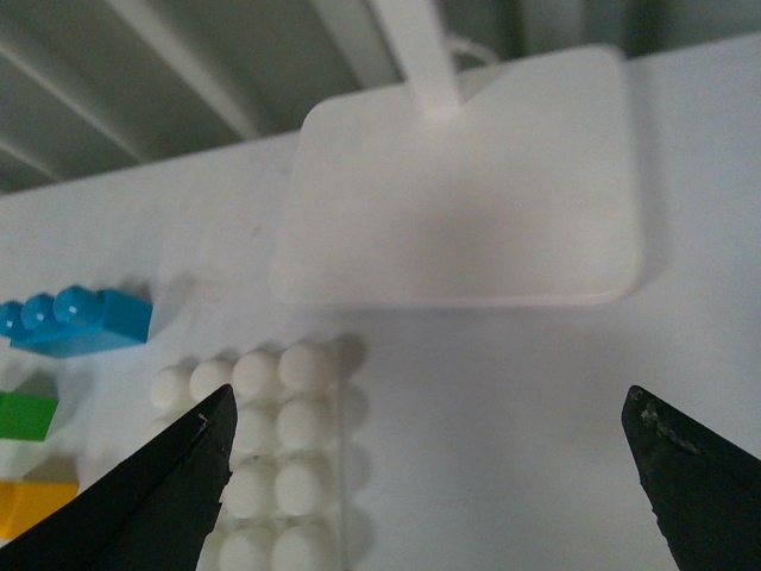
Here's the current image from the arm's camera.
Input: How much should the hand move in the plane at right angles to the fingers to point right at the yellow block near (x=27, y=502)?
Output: left 235 mm and down 198 mm
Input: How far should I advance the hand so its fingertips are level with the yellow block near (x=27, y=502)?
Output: around 116 mm
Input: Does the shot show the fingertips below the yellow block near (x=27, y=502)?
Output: no
